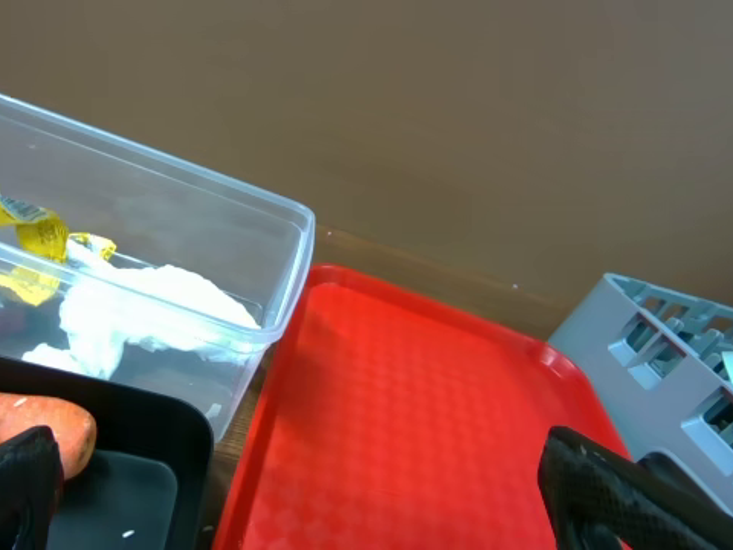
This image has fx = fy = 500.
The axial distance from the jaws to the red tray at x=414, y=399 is 24.1 centimeters.
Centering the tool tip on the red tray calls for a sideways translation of 8.8 centimeters to the right.
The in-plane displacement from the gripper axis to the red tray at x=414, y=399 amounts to 8.8 centimeters to the right and 19.0 centimeters down.
